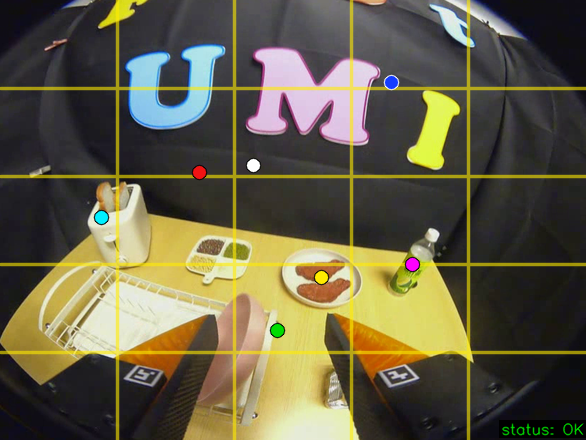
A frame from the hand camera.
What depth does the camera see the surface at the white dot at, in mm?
Maybe 667mm.
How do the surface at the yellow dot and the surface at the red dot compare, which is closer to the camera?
The surface at the yellow dot is closer.
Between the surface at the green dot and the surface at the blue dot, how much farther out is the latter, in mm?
118mm more distance.
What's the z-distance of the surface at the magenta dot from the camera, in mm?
About 477mm from the camera.
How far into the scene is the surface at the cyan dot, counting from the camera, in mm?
410mm or so.
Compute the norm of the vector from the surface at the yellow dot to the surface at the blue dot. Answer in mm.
662mm
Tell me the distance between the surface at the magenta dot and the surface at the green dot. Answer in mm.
Roughly 336mm in a straight line.
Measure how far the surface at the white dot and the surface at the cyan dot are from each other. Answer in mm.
Best guess: 450mm.
